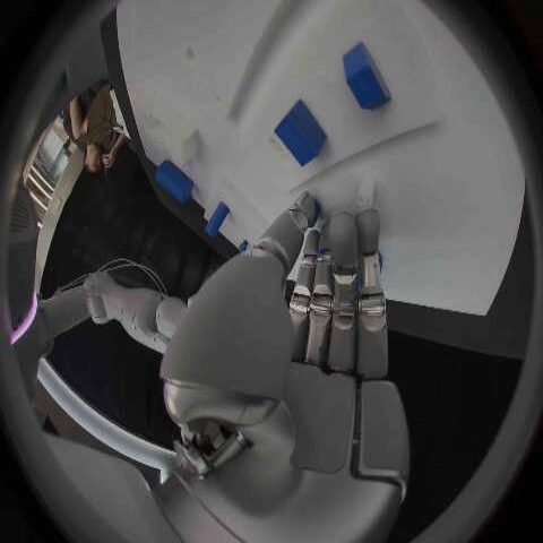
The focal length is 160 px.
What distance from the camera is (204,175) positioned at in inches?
6.93

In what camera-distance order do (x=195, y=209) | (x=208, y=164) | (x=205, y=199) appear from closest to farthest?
1. (x=208, y=164)
2. (x=205, y=199)
3. (x=195, y=209)

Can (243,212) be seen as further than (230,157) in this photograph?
Yes

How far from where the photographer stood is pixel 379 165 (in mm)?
69

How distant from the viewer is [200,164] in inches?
6.24

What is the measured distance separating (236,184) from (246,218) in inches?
1.47

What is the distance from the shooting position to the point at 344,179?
0.091 metres

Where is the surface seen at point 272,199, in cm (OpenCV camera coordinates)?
(-0.2, -5.9, 14.9)

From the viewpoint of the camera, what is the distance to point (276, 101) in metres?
0.064

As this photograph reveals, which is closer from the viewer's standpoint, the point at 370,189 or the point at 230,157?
the point at 370,189

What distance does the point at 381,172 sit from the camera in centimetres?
7.1

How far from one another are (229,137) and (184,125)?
0.052 m

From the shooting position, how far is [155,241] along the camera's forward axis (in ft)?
2.499

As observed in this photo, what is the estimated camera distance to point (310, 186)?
0.113 m

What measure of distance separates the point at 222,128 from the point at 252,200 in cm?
7.4

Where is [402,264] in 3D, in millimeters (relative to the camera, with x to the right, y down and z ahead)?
(117, -6, 112)

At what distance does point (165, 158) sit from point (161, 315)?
0.753 feet

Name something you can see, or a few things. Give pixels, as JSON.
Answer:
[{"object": "board", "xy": [453, 182]}]
